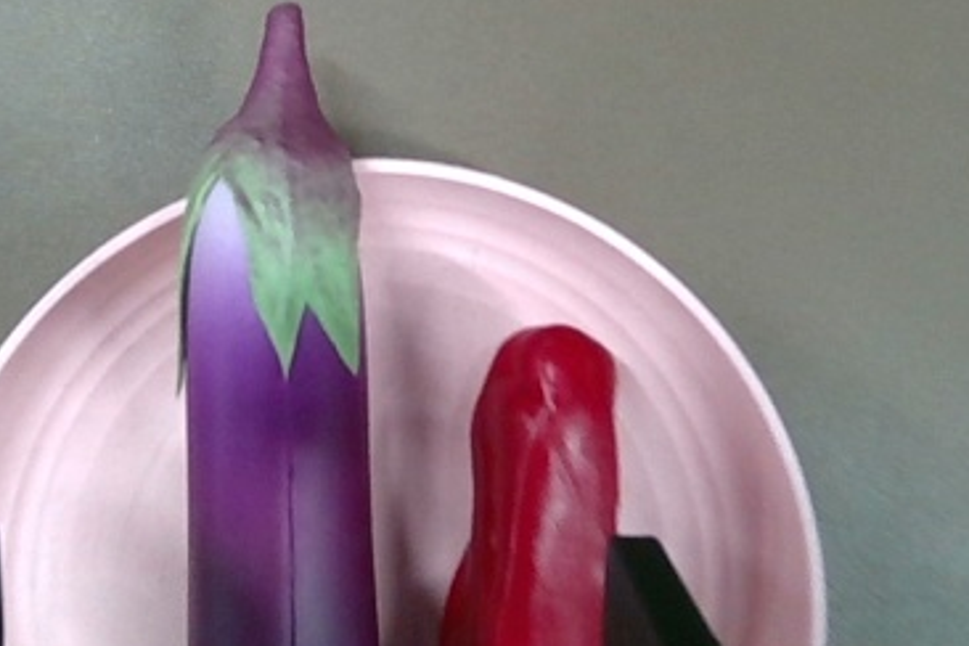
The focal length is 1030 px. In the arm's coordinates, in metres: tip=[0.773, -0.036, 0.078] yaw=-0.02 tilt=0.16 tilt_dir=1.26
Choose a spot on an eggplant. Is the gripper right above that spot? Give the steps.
Eggplant: at (281, 512)
Going straight down, the gripper lands at: (306, 556)
Gap right in the picture ≈ -0.004 m
Gap up in the picture ≈ 0.008 m
Picture right, in the arm's axes = (cos(yaw), sin(yaw)) = (cos(-0.02), sin(-0.02)) = (1.000, -0.020)
Picture up, in the arm's axes = (-sin(yaw), cos(yaw)) = (0.020, 1.000)
Move = gap right · picture right + gap up · picture up = -0.004 · (1.000, -0.020) + 0.008 · (0.020, 1.000) = (-0.004, 0.008) m
Target = tip + move = (0.773, -0.036) + (-0.004, 0.008) = (0.769, -0.028) m
Length of the move = √((-0.004)² + 0.008²) = 0.009 m
Lined up (within 0.02 m)? 0.009 < 0.02, so yes
